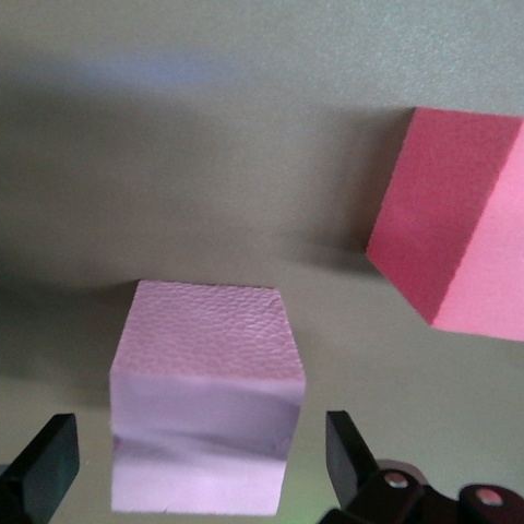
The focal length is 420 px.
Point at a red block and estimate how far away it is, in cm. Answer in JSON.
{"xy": [480, 252], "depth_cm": 10.9}
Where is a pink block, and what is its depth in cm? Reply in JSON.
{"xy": [204, 437], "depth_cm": 12.7}
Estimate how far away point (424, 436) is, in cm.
21.5
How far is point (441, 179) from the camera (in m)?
0.13
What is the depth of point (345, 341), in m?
0.19
